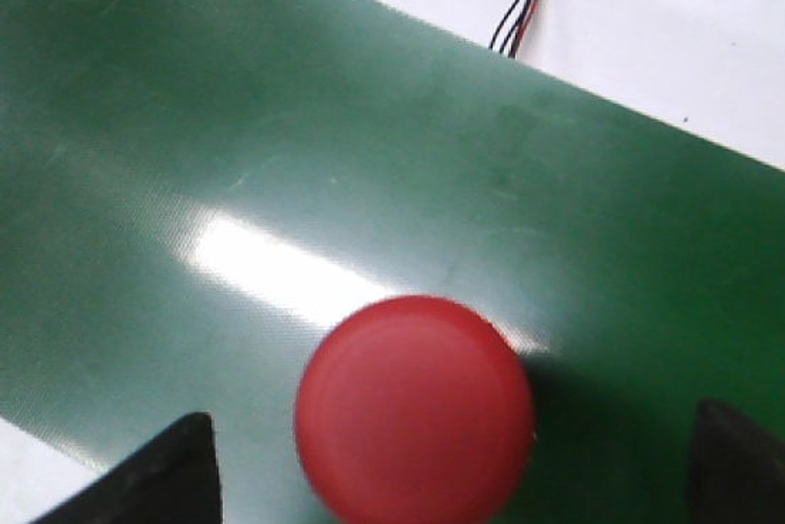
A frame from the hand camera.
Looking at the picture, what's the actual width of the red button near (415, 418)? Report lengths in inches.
roughly 1.5 in
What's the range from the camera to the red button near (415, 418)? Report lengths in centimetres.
roughly 10.6 cm
